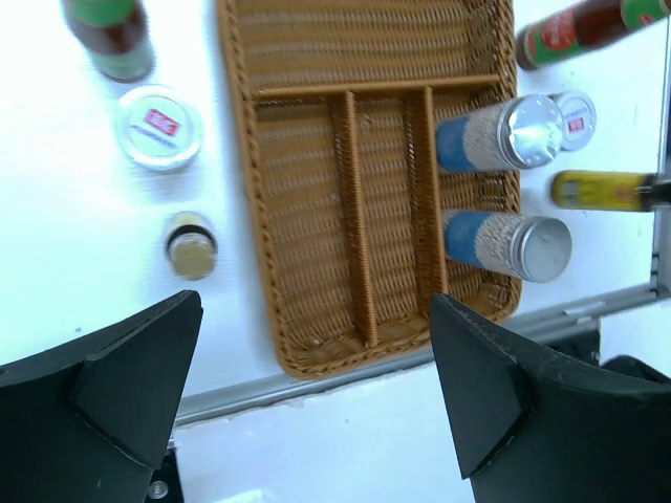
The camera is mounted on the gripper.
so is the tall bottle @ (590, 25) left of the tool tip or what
no
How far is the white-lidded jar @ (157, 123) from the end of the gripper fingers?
~8.5 inches
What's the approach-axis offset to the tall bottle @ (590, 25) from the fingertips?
~13.9 inches
